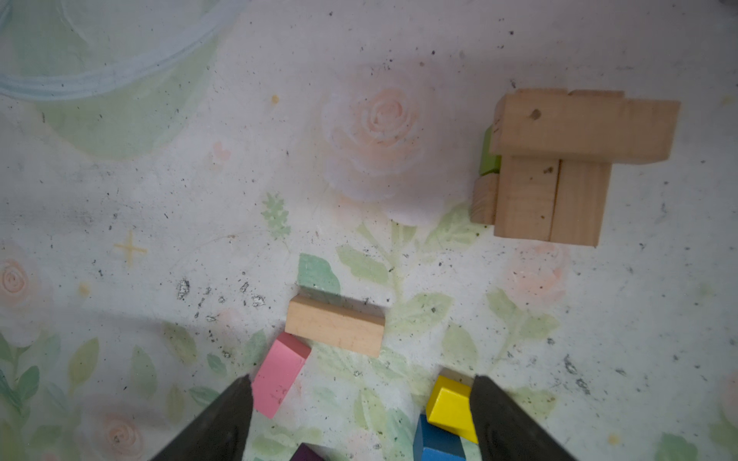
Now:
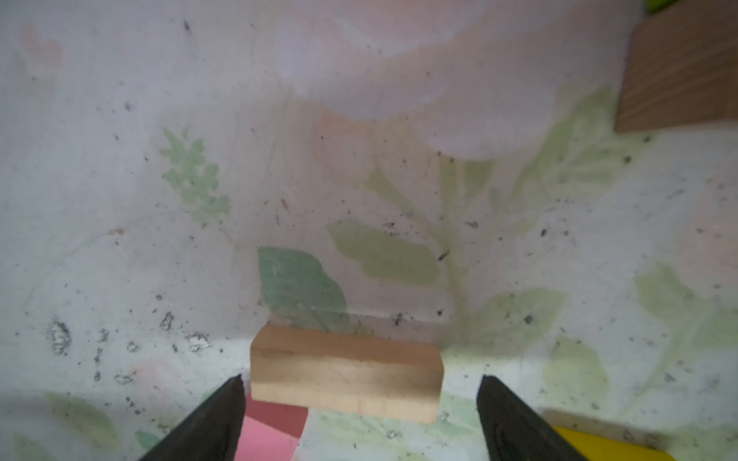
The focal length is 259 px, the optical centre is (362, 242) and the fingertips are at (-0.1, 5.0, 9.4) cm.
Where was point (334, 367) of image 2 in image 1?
[329, 318]
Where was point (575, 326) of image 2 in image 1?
[458, 317]
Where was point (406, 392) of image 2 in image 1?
[364, 337]
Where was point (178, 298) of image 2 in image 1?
[254, 274]
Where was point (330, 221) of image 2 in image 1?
[337, 245]
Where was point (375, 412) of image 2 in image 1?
[347, 347]
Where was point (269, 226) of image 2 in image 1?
[307, 243]
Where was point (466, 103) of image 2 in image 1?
[404, 200]
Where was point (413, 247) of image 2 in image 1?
[376, 263]
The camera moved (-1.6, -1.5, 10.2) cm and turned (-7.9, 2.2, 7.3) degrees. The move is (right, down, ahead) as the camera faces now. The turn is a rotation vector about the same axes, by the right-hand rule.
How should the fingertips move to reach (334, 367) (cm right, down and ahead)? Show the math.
In image 1: (329, 318)
Lens distortion: small
Corrected for the turn = (329, 318) rotated by (7.9, -2.2, -7.3) degrees = (327, 285)
Shift in y = 285 − 367 = -82 px
Pixels from centre = 285 − 242 = 43 px
Depth = (focal length × move down − pixels from centre × move ahead) / shift = (259 × (-1.5) − 43 × 10.2) / (-82) = (-388.5 − 438.6) / (-82) = -827.1 / (-82) = 10.1 cm
Right of the camera ≈ -1.1 cm
Down from the camera ≈ 4.5 cm
From the fingertips = (right, down, depth) − fingertips = (-1.1, 4.5, 10.1) − (-0.1, 5.0, 9.4) = (-1.0, -0.5, 0.7) cm
Between the fingers? maybe
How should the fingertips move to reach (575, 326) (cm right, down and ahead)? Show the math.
In image 1: (458, 317)
Lens distortion: small
Corrected for the turn = (458, 317) rotated by (7.9, -2.2, -7.3) degrees = (451, 267)
Shift in x = 451 − 575 = -124 px
Pixels from centre = 451 − 362 = 89 px
Depth = (focal length × move right − pixels from centre × move ahead) / shift = (259 × (-1.6) − 89 × 10.2) / (-124) = (-414.4 − 907.8) / (-124) = -1322.2 / (-124) = 10.7 cm
Right of the camera ≈ 8.9 cm
Down from the camera ≈ 3.2 cm
From the fingertips = (right, down, depth) − fingertips = (8.9, 3.2, 10.7) − (-0.1, 5.0, 9.4) = (9.0, -1.8, 1.3) cm
Between the fingers? no
